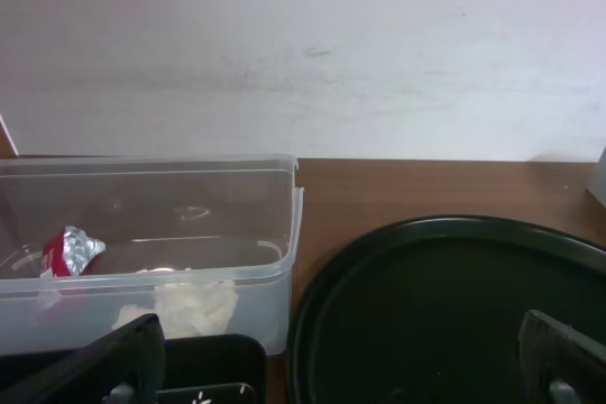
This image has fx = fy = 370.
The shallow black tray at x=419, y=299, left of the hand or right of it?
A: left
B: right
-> B
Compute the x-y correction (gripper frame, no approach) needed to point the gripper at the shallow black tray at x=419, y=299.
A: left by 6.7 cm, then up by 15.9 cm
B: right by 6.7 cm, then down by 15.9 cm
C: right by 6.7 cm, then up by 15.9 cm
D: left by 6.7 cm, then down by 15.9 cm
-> B
